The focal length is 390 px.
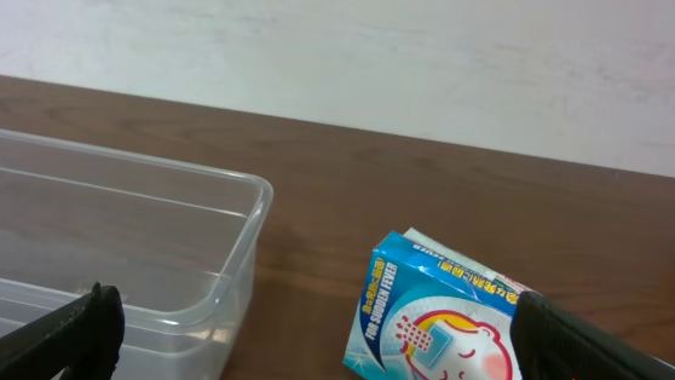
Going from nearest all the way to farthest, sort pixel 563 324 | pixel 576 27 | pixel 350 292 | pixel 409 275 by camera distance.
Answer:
pixel 563 324 → pixel 409 275 → pixel 350 292 → pixel 576 27

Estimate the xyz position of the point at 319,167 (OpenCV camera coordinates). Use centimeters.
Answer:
(-2.3, -2.9, 49.6)

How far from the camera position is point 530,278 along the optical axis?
37.1 centimetres

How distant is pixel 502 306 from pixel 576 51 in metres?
0.46

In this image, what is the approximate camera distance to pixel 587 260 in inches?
16.00

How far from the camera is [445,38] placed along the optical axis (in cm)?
52.2

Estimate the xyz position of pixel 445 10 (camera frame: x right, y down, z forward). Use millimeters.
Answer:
(139, -232, 505)

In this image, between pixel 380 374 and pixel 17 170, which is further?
pixel 17 170

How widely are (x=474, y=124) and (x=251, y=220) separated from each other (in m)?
0.44

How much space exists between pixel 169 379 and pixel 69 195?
17.7 centimetres

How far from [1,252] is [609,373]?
0.40 metres

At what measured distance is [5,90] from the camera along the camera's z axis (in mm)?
569

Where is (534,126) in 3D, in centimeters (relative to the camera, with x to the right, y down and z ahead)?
(28.2, -9.2, 57.4)

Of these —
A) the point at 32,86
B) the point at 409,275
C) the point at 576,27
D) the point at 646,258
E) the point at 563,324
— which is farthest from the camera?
the point at 32,86

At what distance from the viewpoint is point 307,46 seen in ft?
1.77

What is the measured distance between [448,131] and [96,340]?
1.855ft

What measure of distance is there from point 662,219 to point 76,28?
2.751 ft

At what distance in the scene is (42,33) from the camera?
0.57 m

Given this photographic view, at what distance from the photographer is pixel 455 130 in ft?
1.93

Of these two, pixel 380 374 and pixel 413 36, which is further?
pixel 413 36

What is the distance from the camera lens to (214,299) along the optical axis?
18.9 centimetres

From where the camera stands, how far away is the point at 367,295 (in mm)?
236

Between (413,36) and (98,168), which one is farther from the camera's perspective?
(413,36)
